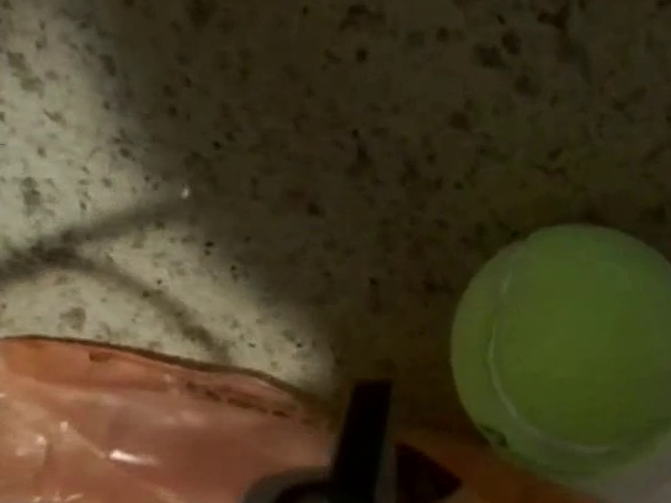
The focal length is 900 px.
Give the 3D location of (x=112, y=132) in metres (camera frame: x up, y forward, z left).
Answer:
(0.031, 0.249, 0.057)

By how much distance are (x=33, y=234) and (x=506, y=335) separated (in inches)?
5.54

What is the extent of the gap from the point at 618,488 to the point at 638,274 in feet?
0.402

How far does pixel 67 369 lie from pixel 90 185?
55mm

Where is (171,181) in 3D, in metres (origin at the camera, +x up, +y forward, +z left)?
(0.019, 0.257, 0.044)

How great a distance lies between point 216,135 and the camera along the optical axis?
0.245 m

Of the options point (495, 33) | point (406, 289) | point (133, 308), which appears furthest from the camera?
point (133, 308)

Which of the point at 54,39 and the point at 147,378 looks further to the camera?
the point at 147,378

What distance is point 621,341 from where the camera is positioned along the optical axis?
217mm

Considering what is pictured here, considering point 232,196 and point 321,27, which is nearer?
point 321,27

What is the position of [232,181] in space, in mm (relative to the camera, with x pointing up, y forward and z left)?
(19, 254, 27)

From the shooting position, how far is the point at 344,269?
268 mm

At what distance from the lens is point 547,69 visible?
22.0cm

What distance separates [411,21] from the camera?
21.7 cm

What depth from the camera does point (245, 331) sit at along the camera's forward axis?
289mm

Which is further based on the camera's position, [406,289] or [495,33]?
[406,289]

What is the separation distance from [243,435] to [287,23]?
115mm

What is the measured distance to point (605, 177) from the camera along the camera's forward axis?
0.236m

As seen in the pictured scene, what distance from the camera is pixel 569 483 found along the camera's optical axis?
31.5 cm

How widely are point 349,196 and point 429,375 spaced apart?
0.073 m

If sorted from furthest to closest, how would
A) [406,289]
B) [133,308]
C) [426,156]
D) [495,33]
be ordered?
1. [133,308]
2. [406,289]
3. [426,156]
4. [495,33]

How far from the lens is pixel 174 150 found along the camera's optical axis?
250 mm

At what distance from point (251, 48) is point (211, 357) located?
0.365ft
